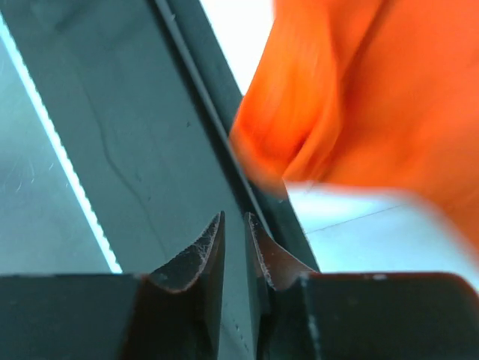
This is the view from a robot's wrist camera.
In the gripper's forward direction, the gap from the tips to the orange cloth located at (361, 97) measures 3 centimeters.
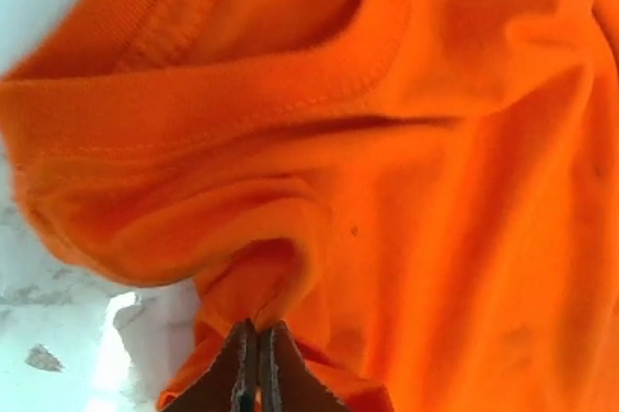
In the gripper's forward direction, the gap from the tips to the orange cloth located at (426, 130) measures 6 centimeters.
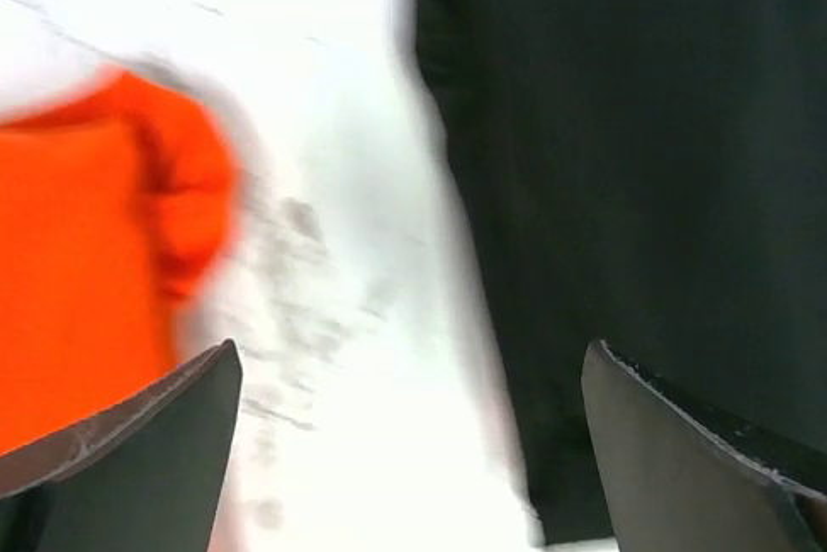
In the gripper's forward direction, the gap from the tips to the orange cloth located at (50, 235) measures 5 centimeters.
